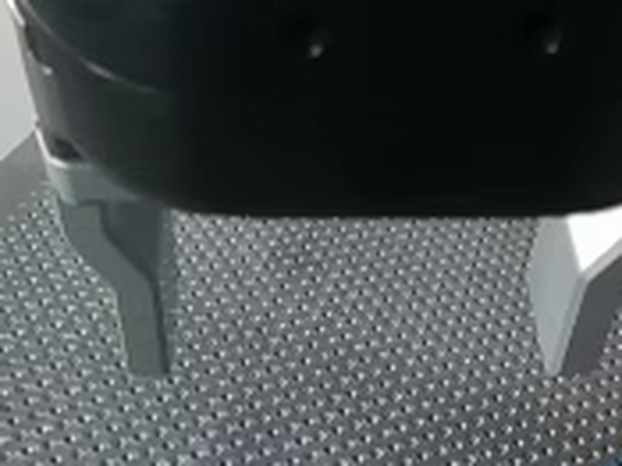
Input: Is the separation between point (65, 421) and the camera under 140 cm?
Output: yes
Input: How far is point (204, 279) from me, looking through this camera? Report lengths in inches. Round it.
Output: 33 in
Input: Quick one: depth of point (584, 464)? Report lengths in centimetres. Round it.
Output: 73 cm
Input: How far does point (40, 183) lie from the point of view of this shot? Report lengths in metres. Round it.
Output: 0.93 m
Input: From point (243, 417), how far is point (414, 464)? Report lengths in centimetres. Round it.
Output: 12 cm
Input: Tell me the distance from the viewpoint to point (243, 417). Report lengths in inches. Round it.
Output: 29 in
